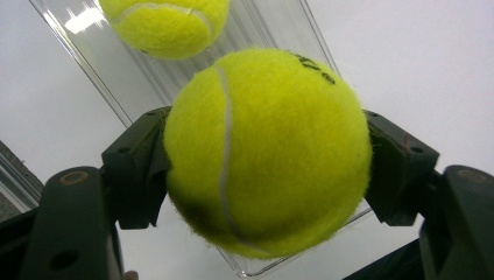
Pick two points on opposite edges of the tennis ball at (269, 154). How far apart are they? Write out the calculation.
True size ≈ 6.3 cm
Opposite edges: (168, 154), (371, 154)
Apparent size = 371 - 168 = 203 px
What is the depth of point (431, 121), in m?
0.213
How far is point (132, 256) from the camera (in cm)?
21.8
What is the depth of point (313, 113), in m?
0.067
